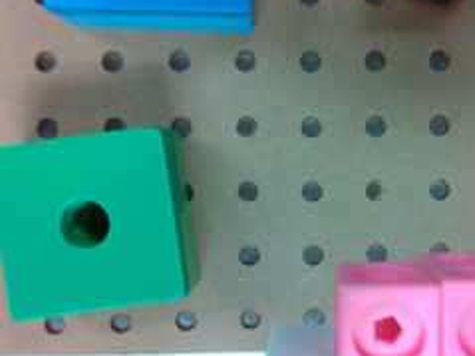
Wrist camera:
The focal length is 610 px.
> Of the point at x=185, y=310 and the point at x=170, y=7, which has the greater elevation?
The point at x=170, y=7 is higher.
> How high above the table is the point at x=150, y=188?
Its height is 1.2 inches.
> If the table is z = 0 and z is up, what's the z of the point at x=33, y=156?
It's 1.2 inches up.
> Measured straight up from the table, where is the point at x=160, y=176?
Its height is 1.2 inches.
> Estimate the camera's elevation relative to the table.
It's 9.2 inches up.
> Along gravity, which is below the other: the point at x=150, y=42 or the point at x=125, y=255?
It's the point at x=150, y=42.
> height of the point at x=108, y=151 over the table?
Its height is 1.2 inches.
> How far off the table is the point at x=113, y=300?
It's 1.2 inches up.
